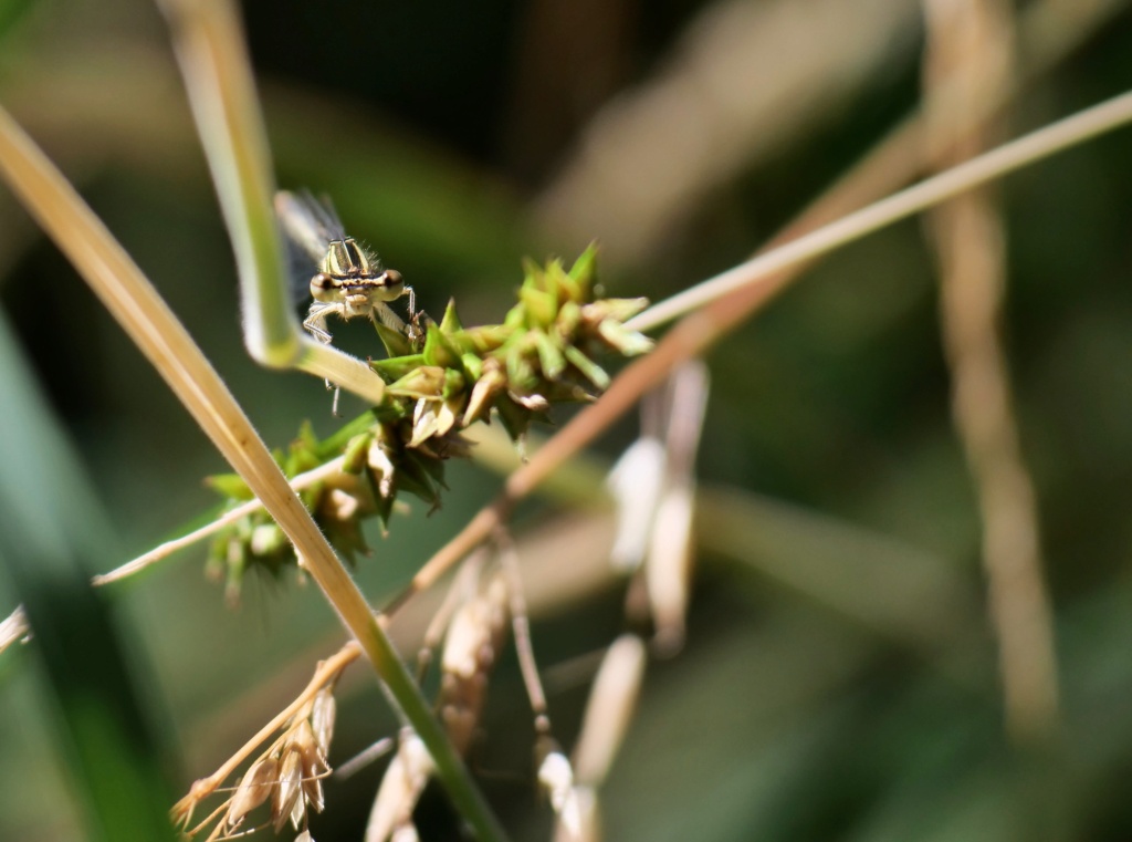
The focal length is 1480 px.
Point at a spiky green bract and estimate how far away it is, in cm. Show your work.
Location: (443, 406)
Opposite edges: (213, 562), (645, 300)
Size in pixels = sqrt((645 - 213)^2 + (562 - 300)^2) = 505 px
True size: about 1.9 cm
Depth = focal length * true size / size in pixels = 1480 * 1.9 / 505 = 5.6 cm
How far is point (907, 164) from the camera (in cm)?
9.4
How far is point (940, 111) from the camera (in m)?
0.095
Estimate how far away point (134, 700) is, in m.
0.052
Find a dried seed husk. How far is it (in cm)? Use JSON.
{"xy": [252, 790], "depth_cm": 5.5}
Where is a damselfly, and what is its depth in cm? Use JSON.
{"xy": [336, 270], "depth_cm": 6.4}
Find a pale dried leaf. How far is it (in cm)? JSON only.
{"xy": [635, 500], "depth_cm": 8.0}
